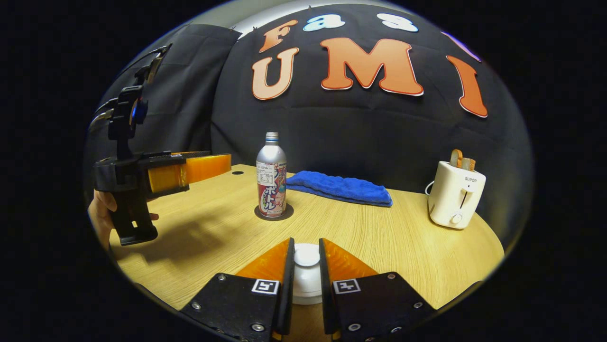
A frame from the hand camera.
Prompt: Guess how far the spot at <383, 217> is from the lens.
Response: Approximately 33.8 centimetres.

Prompt: What's the 3D distance the point at <307, 256> to the spot at <383, 217>?
Response: Roughly 29.9 centimetres in a straight line.

Prompt: the spot at <348, 123> further from lens than the spot at <225, 252>
Response: Yep.

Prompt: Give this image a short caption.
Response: Gripper at a table with bottle, cloth and toaster

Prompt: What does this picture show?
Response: It shows a fisheye view of a wooden table with a bottle, a blue cloth and a white toaster, with your gripper's fingers around a white object in the foreground.

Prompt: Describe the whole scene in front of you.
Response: A light wooden table stands in front of a black cloth backdrop with large letters on it, including a big orange 'UMI'. On the table are a metallic bottle, a folded blue cloth and a white toaster with bread sticking out, and a white object sits between your orange and black gripper fingers. At the left, a hand holds another device with an orange finger.

Prompt: Depth to the point at <307, 256>, please.
Response: 11.8 centimetres.

